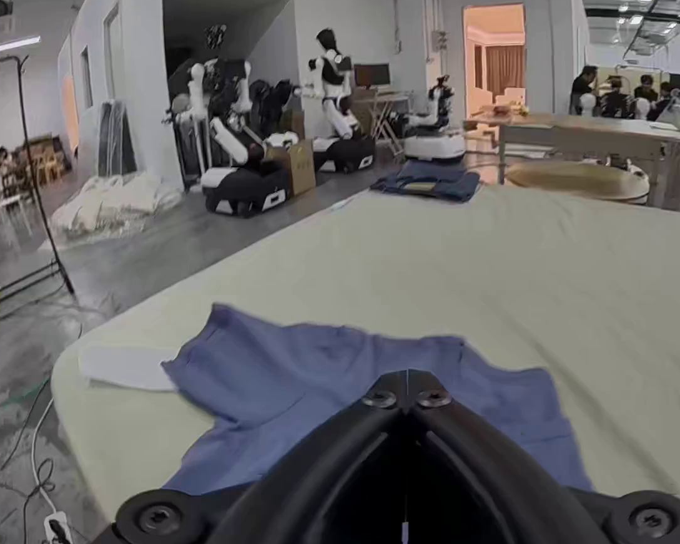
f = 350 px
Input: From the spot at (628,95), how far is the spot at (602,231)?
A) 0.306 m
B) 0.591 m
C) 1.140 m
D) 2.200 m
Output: D
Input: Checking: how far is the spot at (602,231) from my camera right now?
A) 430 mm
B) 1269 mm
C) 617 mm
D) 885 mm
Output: C
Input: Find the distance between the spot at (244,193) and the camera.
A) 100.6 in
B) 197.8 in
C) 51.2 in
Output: A
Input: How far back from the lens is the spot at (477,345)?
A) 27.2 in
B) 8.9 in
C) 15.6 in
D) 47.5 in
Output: C
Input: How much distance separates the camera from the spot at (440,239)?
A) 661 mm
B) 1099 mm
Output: A
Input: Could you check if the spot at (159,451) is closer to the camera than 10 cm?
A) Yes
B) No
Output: B
